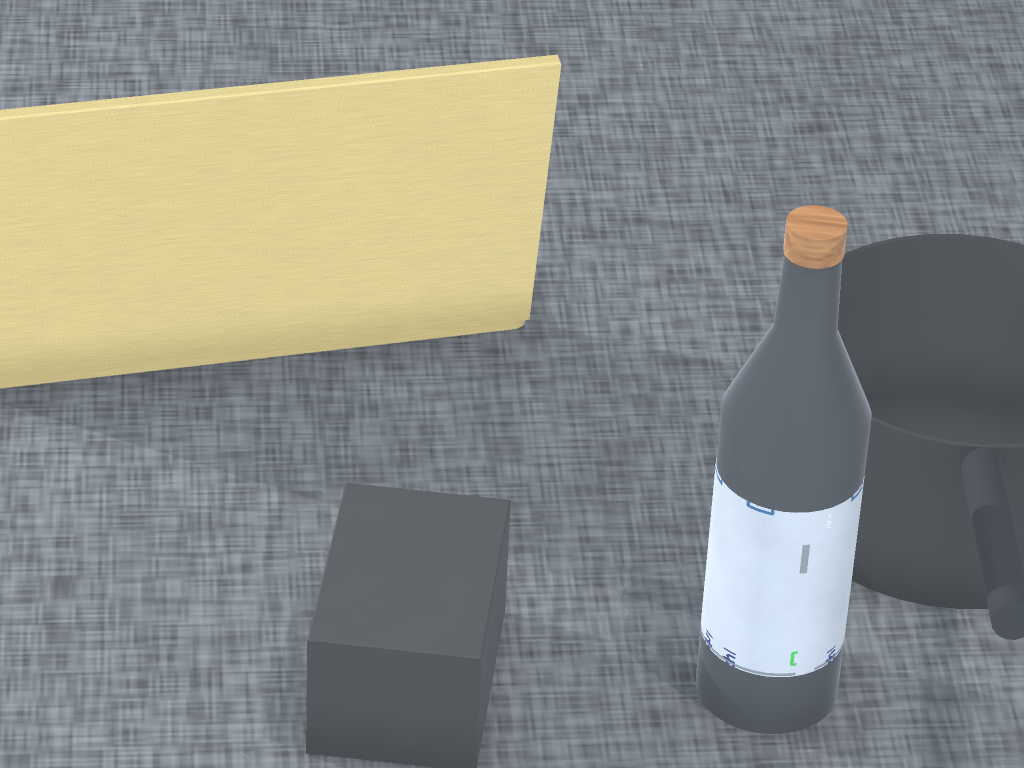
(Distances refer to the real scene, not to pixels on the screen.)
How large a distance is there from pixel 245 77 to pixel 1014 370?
57.8 cm

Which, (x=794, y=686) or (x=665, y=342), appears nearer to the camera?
(x=794, y=686)

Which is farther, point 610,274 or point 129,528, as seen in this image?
point 610,274

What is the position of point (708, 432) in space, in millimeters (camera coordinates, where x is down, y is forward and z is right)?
(28, 2190, 114)

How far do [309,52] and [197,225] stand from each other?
39.5 cm

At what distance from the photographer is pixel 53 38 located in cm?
250.5

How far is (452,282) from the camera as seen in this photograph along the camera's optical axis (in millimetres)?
2219

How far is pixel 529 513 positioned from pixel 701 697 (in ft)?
0.587

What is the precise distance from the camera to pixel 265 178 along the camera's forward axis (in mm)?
2119

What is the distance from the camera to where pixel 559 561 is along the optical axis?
2.091 metres

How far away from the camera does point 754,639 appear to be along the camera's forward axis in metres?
1.947

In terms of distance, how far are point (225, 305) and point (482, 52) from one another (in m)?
0.398

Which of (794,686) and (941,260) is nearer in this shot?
(794,686)

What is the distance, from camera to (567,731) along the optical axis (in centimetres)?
197.9

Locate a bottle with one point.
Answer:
(786, 502)

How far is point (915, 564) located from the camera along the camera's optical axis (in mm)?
2058

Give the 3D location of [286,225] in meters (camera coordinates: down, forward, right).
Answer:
(-0.091, 2.151, -0.129)

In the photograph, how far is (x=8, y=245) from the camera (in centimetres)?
211.0
